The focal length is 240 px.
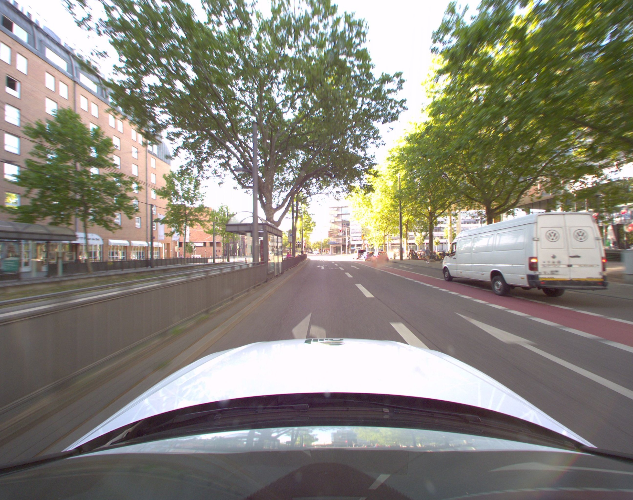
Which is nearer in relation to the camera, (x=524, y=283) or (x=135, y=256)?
(x=524, y=283)

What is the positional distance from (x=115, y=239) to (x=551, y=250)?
45.2m

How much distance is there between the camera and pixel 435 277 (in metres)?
13.8

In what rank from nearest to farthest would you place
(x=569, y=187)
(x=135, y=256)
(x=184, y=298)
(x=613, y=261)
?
(x=184, y=298), (x=613, y=261), (x=569, y=187), (x=135, y=256)

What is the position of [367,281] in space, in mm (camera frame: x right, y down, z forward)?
(2331, 1644, 11862)

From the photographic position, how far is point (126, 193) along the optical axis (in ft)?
61.8

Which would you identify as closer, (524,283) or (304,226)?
(524,283)

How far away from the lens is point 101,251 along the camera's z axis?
105 ft

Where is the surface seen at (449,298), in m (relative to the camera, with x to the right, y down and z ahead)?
(4.08, 1.57, 7.49)

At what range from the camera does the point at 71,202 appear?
16.0m

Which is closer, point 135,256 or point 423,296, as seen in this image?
point 423,296

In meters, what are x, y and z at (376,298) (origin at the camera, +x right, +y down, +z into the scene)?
(1.80, 1.58, 7.60)

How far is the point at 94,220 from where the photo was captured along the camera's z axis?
16.0 m

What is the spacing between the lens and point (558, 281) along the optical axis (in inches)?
251

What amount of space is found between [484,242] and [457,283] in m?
3.01

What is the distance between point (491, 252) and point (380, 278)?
5.78 metres

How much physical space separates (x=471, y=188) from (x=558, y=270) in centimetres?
1847

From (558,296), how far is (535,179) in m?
17.6

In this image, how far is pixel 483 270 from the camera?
9.01 metres

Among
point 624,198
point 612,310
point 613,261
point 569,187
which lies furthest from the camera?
point 569,187

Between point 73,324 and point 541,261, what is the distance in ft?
30.9

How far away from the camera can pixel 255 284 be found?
865cm

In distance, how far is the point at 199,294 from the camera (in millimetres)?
4756
